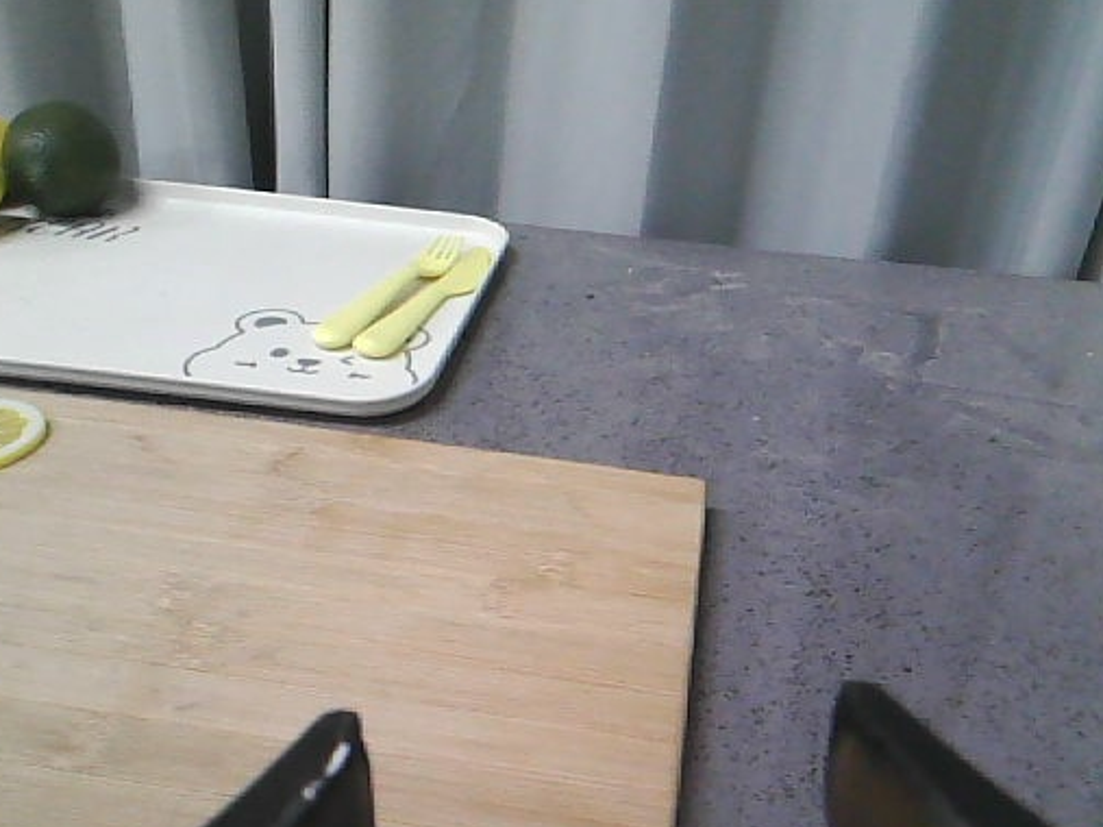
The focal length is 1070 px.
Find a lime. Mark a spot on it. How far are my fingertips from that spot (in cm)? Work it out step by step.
Where the fingertips would meet: pixel (614, 778), depth ≈ 11.7 cm
Lime: pixel (59, 149), depth ≈ 64.5 cm
Forward = object depth - fingertip depth = 64.5 - 11.7 = 52.8 cm
Right of the fingertips ≈ -31.8 cm
Down from the fingertips ≈ -23.2 cm
Distance = sqrt(forward^2 + right^2 + down^2) = sqrt(52.8^2 + (-31.8)^2 + (-23.2)^2) = 65.9 cm
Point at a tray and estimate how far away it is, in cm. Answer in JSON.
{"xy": [190, 292], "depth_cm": 59.9}
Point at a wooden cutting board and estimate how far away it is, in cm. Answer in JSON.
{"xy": [138, 606], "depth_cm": 35.7}
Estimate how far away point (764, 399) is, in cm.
54.6
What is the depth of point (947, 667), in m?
0.380
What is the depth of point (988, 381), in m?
0.581
